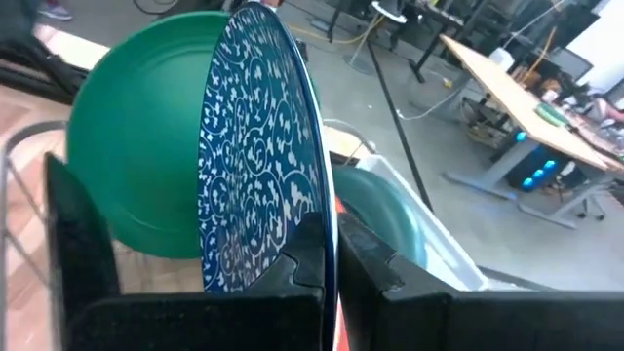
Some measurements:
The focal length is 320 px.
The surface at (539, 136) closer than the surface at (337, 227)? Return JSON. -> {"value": false}
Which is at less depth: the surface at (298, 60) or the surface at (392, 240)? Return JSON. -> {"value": "surface at (298, 60)"}
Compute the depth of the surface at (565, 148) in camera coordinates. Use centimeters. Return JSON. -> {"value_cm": 204.2}
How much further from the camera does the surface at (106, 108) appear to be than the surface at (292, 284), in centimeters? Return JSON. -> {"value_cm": 16.9}
